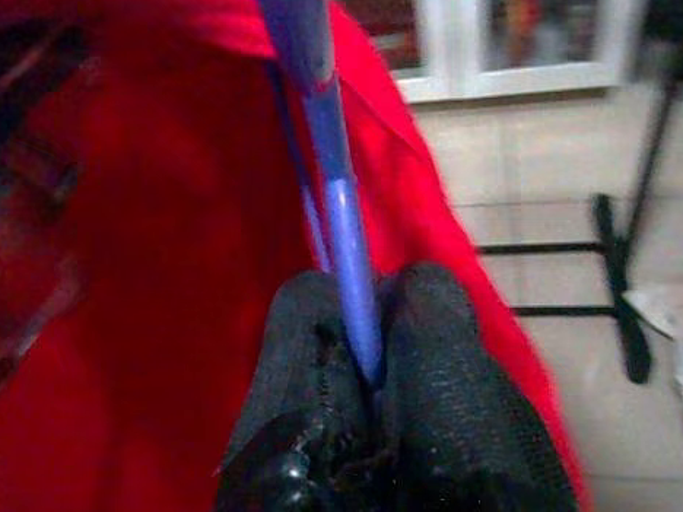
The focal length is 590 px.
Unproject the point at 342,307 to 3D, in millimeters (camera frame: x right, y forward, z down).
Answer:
(0, 78, 7)

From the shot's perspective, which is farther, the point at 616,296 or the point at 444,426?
the point at 616,296

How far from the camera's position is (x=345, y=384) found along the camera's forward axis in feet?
0.223

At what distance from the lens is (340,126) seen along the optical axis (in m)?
0.075

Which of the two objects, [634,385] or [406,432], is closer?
[406,432]

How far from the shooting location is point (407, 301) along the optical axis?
0.080 m

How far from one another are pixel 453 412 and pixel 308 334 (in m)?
0.020

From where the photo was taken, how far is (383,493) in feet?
0.206

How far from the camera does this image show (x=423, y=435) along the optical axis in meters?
0.061

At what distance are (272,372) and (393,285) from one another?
25 mm

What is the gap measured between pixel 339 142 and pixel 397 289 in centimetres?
2.3

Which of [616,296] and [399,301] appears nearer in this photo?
[399,301]

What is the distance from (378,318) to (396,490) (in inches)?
0.90

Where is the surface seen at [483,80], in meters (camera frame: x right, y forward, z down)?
(0.290, 1.189, -0.354)

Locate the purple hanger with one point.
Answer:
(305, 79)

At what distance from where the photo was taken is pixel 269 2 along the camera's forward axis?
0.202 feet

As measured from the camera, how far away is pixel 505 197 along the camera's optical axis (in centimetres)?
110.1

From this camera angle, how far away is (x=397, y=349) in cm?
7.3
